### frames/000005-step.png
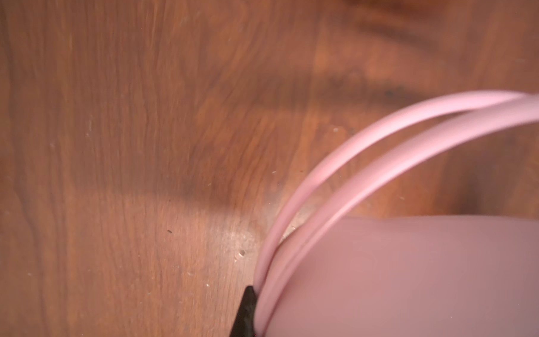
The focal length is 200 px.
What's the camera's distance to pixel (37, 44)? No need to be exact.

roughly 118mm

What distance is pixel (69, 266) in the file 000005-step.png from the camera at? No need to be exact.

roughly 140mm

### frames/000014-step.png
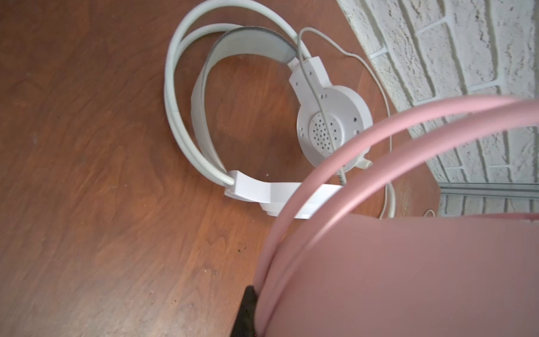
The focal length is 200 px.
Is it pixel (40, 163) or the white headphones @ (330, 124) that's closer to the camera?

pixel (40, 163)

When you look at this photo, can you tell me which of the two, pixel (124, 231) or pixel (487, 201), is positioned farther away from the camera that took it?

pixel (487, 201)

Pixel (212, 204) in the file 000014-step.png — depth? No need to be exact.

roughly 214mm

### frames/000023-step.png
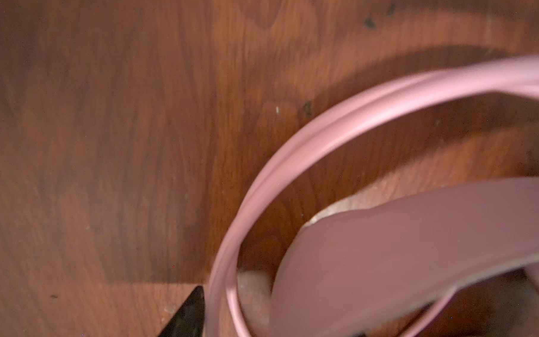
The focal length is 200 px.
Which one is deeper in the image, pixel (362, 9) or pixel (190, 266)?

pixel (190, 266)

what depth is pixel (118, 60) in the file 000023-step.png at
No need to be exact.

roughly 72mm

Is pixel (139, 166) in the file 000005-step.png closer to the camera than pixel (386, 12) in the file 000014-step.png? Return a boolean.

true

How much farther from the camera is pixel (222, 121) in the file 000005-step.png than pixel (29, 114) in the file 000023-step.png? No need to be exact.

63mm

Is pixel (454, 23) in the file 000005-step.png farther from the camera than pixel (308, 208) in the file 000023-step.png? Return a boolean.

true

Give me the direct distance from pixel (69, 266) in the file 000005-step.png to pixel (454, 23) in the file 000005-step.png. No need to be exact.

roughly 317mm

